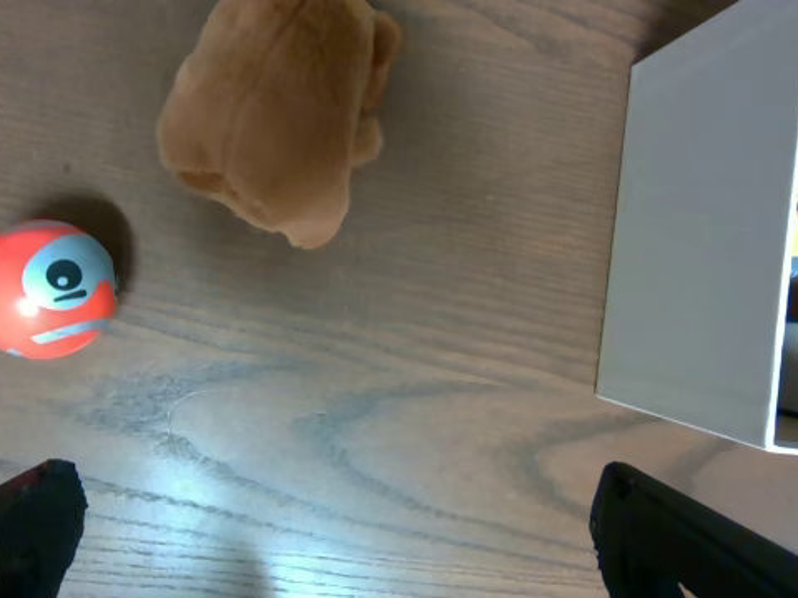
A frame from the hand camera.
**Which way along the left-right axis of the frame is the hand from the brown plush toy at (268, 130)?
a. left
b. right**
b

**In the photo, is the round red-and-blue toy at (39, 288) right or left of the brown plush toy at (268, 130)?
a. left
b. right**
a

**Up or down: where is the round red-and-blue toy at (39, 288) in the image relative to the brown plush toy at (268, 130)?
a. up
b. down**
b

